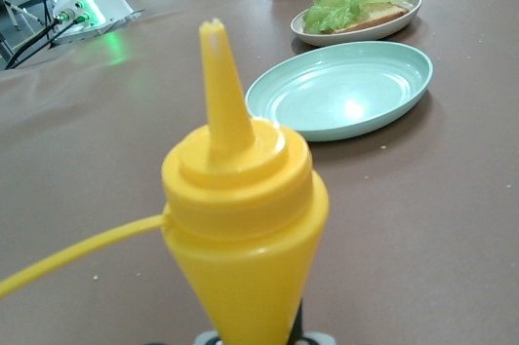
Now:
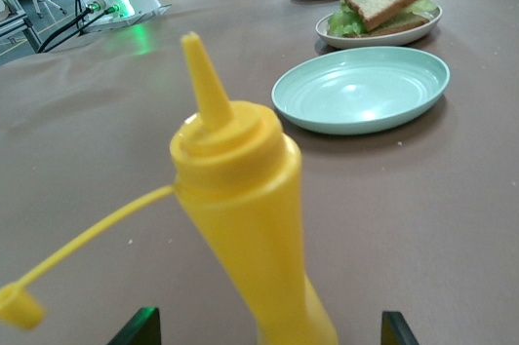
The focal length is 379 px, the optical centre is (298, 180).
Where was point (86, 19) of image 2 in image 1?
[56, 30]
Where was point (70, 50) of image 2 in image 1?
[39, 64]
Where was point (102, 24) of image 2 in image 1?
[73, 35]
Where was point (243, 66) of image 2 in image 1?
hidden
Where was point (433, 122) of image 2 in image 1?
[418, 120]
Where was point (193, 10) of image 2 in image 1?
[167, 14]
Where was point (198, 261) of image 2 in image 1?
[169, 296]
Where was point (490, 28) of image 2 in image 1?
[472, 15]
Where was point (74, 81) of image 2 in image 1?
[43, 97]
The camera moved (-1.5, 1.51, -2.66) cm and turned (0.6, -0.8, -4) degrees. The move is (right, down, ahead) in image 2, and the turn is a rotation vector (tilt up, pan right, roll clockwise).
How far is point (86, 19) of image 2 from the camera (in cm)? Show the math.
Same point in image 1: (56, 30)
Lens distortion: small
Without the rotation = (56, 30) rotated by (-0.6, 0.8, 4) degrees = (75, 20)
Shift in x = 75 − 86 = -11 px
Pixels from centre = 75 − 298 = -223 px
Depth = (focal length × move right − pixels from centre × move ahead) / shift = (379 × (-1.5) − (-223) × (-2.66)) / (-11) = (-568.5 − 593.18) / (-11) = -1161.68 / (-11) = 105.6 cm
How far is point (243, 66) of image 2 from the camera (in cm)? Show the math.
Same point in image 1: hidden, so can't triangulate
Depth by eye ≈ 60.4 cm
